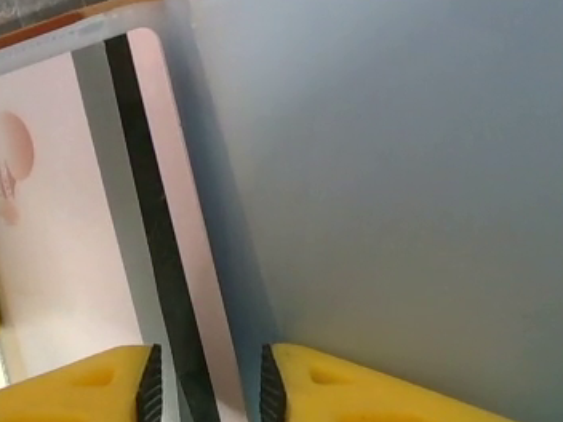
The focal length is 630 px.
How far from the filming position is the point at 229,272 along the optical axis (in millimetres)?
105

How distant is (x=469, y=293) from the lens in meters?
0.087

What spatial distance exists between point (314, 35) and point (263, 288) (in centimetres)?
4.1

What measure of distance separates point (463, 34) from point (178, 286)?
61 mm

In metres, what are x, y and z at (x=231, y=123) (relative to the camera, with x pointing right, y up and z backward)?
(-0.008, 0.014, -0.097)

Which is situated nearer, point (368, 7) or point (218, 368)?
point (368, 7)

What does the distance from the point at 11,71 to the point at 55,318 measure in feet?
0.169

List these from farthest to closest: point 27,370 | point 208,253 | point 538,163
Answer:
point 27,370, point 208,253, point 538,163

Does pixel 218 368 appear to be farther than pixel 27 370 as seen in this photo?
No

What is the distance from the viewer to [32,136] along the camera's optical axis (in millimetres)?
116

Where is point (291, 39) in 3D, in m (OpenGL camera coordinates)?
(0.001, 0.025, -0.089)

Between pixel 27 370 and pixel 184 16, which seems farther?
pixel 27 370

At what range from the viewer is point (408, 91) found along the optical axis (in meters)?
0.084

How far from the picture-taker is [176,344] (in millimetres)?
112

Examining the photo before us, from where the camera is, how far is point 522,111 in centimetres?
7.8

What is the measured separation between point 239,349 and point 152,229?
0.025m

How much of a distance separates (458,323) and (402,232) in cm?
1.4

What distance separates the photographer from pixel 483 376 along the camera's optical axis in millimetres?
90

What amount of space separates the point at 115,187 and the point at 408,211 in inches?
2.04

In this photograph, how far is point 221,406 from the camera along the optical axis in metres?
0.109

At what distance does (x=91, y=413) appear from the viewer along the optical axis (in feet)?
0.229

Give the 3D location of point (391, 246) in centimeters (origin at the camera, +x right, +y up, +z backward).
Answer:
(1.5, -0.5, -9.0)

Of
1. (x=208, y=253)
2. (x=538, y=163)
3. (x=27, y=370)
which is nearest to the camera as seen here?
(x=538, y=163)
